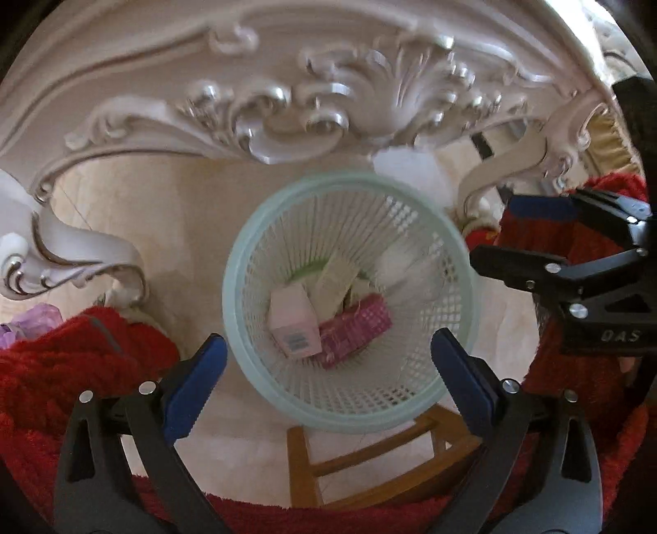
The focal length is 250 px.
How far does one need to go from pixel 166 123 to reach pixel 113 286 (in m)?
0.34

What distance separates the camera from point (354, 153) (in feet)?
0.62

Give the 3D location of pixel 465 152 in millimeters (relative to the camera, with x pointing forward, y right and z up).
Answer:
(606, 404, 337)

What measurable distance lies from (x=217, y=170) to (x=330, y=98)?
0.42 meters

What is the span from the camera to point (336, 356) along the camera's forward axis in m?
0.33

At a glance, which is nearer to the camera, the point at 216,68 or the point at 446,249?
the point at 216,68

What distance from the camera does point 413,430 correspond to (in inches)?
10.67

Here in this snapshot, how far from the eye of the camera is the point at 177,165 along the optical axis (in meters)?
0.46

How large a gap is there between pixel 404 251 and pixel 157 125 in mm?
284

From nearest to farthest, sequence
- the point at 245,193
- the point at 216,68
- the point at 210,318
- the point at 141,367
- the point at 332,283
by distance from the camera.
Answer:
the point at 216,68
the point at 141,367
the point at 332,283
the point at 210,318
the point at 245,193

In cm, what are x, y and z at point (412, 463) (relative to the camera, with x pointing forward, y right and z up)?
(38.6, 17.5, -40.8)

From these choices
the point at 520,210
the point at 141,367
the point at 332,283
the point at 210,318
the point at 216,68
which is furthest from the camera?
the point at 210,318

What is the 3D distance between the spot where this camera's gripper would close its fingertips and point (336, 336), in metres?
0.21

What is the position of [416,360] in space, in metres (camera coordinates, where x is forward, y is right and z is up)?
(0.265, 0.102, -0.108)

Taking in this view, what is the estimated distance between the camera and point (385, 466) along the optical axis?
382mm

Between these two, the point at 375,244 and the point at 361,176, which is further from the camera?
the point at 375,244

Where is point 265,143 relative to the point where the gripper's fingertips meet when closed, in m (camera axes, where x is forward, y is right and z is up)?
(0.023, -0.042, 0.119)

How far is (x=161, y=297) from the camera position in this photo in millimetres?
394

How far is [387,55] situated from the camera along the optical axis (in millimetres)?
97

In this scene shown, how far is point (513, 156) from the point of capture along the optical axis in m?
0.32

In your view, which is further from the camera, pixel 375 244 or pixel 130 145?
pixel 375 244

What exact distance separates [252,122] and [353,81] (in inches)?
2.56

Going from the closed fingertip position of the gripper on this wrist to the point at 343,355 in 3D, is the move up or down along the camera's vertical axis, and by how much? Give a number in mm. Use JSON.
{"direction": "down", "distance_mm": 86}

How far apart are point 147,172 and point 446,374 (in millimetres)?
632

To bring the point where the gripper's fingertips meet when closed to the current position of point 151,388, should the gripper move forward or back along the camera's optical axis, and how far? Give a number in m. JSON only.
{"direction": "back", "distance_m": 0.069}

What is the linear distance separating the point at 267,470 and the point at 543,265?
52.9 centimetres

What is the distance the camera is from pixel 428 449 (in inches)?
15.74
